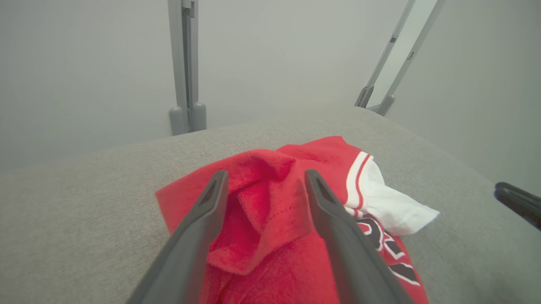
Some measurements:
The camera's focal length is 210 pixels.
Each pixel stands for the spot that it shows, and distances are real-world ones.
* **est. distance the point at x=91, y=219 to the point at x=61, y=275:** 4.6 cm
* **the point at x=91, y=219 distance from lens:** 16.8 cm
* **measured depth of the point at x=320, y=132:** 38.8 cm
* **depth to the point at x=126, y=289:** 13.7 cm
* **distance between the point at x=418, y=195 and the point at x=149, y=233:** 37.1 cm
* **farther target (the point at x=61, y=275, the point at x=118, y=199):** the point at x=118, y=199
